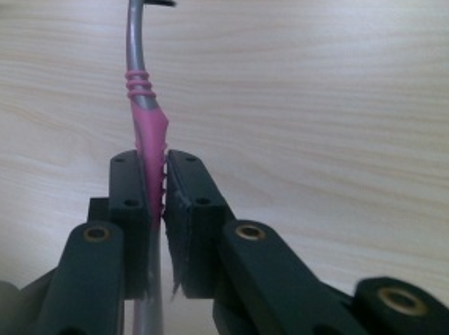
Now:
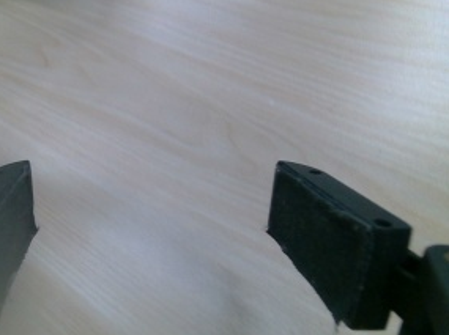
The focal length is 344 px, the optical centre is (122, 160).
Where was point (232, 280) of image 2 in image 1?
hidden
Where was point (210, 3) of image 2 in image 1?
[69, 39]
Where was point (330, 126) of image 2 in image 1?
hidden
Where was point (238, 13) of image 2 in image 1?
[91, 42]
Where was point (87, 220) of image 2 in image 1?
out of view
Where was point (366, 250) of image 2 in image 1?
on the gripper
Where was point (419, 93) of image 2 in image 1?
[223, 75]
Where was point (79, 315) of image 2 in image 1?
hidden
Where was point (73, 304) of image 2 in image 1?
out of view
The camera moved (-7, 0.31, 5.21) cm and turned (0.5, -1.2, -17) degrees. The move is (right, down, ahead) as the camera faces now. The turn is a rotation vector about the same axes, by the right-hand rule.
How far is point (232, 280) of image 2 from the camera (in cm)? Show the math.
Match in image 1: hidden, so can't triangulate
Depth by eye ≈ 13.9 cm
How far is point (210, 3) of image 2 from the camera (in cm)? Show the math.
Match in image 1: (69, 39)
Lens distortion: small
Without the rotation = (69, 39) rotated by (-0.5, 1.2, 17) degrees = (113, 33)
Shift in x = 113 - 210 = -97 px
Pixels from centre = 113 - 122 = -9 px
Depth = (focal length · move right - pixels from centre · move ahead) / shift = (344 · (-7) - (-9) · 5.21) / (-97) = (-2408 - (-46.89)) / (-97) = -2361.11 / (-97) = 24.3 cm
